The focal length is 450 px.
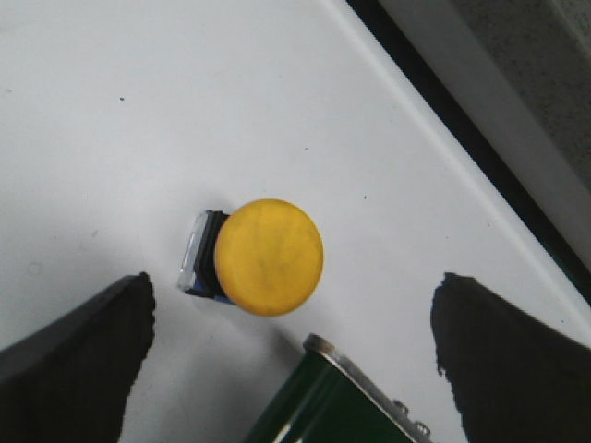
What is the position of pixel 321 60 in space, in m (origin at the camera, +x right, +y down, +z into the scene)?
(0.015, -0.081, 0.262)

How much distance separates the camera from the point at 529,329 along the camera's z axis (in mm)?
82

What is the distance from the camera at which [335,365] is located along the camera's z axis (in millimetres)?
162

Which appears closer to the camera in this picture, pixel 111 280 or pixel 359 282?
pixel 111 280

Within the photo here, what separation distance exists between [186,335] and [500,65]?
0.689ft

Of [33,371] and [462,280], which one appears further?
[462,280]

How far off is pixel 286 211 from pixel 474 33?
0.158 meters

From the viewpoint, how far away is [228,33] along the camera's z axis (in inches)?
9.38

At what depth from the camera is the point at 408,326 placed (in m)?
0.262

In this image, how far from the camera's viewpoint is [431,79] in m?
0.297

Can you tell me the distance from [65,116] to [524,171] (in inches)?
10.49

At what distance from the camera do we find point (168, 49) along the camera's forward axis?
0.223 m

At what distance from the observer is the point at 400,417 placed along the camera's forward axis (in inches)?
6.65

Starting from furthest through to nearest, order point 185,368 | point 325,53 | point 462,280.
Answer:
point 325,53
point 185,368
point 462,280

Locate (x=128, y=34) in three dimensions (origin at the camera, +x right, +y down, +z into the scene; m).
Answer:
(-0.079, -0.079, 0.216)

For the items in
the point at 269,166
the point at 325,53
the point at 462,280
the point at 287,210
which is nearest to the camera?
the point at 462,280

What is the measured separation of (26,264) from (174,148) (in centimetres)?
7.9

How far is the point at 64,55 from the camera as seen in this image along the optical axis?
0.202 meters

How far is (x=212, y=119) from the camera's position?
0.748ft

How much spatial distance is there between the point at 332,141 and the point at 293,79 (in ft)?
0.134

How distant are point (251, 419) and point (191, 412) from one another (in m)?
0.029

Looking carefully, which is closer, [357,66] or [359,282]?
[359,282]

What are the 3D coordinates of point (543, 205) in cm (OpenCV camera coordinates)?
(16.7, 0.3, 30.8)
